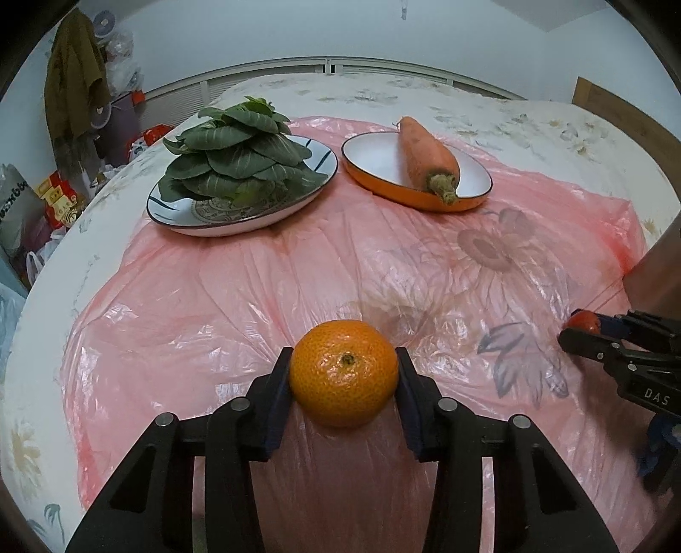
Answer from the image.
**Question:** how far away is the pink plastic sheet near [479, 292] from the camera in this shot
[centimeters] No need to be exact.
**Answer:** As far as I can tell, the pink plastic sheet near [479, 292] is 16 cm from the camera.

**Question:** Could you tell me whether the orange near [344, 367] would fit into a gap 2.2 cm wide? (yes/no)
**Answer:** No.

**Question:** The orange near [344, 367] and the patterned plate near [213, 218]: which one is nearer to the camera?
**Answer:** Of the orange near [344, 367] and the patterned plate near [213, 218], the camera is closer to the orange.

**Question:** What's the distance to the orange-rimmed dish near [372, 158] from the camera position (centimeters)? No need to be exact.
**Answer:** From the lens, the orange-rimmed dish near [372, 158] is about 26 cm away.

**Question:** Checking: how far is the orange-rimmed dish near [372, 158] from the orange near [344, 367] (centimeters)? No need to be exact.
**Answer:** Measured in 3D, the distance from the orange-rimmed dish near [372, 158] to the orange near [344, 367] is 24 cm.

